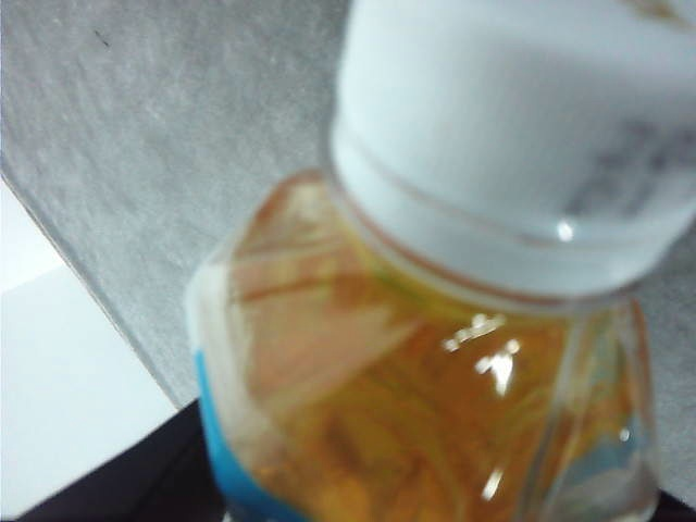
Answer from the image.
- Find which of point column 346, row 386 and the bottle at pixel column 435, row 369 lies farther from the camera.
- The bottle at pixel column 435, row 369
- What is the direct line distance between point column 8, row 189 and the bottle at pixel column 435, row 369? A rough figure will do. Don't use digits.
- Sixty-five centimetres
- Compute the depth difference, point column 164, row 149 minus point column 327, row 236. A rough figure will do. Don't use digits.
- Eight centimetres
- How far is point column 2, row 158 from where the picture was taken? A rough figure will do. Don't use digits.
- Fifty-eight centimetres
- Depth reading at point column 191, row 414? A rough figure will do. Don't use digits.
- Ten centimetres
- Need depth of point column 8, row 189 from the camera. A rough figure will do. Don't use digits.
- Sixty-one centimetres
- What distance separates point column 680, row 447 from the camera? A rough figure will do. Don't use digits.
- Twenty centimetres
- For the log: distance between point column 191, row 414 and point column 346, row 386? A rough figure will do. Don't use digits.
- Three centimetres
